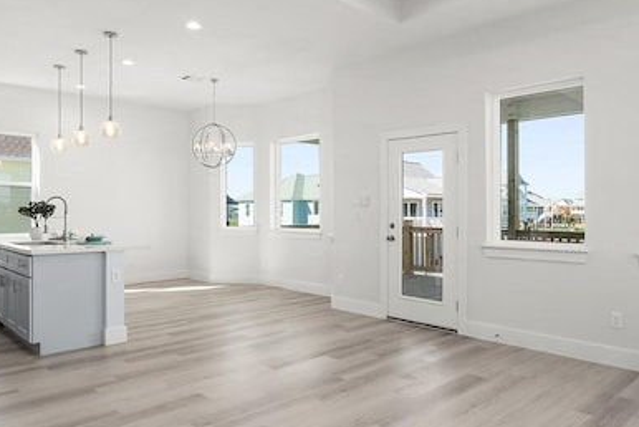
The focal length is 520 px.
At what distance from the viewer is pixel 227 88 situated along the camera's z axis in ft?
24.8

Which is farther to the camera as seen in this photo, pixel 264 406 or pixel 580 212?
pixel 580 212

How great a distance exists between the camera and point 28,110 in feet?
24.9

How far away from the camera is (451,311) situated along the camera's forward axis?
5214 millimetres

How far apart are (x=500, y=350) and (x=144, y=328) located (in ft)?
11.5

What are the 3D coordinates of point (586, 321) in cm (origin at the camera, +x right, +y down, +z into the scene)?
(221, 89, 425)

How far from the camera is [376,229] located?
5.96 metres

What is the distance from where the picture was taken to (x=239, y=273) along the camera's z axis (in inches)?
345

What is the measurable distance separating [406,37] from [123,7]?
2680 mm

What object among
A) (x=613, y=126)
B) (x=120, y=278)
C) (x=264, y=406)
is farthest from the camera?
(x=120, y=278)

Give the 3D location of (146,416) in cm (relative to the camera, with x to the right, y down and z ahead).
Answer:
(-104, 122, 313)

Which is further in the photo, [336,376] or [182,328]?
[182,328]

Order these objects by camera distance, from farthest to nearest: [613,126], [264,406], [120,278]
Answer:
[120,278] > [613,126] > [264,406]

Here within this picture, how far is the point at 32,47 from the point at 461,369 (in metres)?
5.43

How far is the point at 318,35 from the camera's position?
5.20 metres

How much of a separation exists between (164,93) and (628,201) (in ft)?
21.0

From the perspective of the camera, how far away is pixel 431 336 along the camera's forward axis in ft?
16.5

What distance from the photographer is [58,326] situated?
4.53 meters

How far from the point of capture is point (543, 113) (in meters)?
4.69

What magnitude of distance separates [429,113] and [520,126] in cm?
93

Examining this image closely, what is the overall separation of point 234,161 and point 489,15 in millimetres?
5320

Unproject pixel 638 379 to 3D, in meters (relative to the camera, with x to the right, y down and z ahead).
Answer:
(2.32, 1.21, 3.75)

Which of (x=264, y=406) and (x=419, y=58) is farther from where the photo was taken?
(x=419, y=58)
